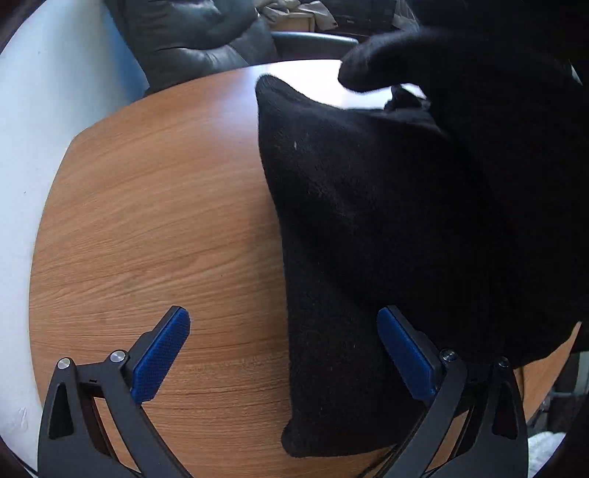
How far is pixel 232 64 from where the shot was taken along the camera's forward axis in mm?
629

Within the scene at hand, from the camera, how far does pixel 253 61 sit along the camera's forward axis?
0.69 meters

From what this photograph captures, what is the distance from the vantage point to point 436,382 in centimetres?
5.4

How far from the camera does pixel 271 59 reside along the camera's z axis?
750mm
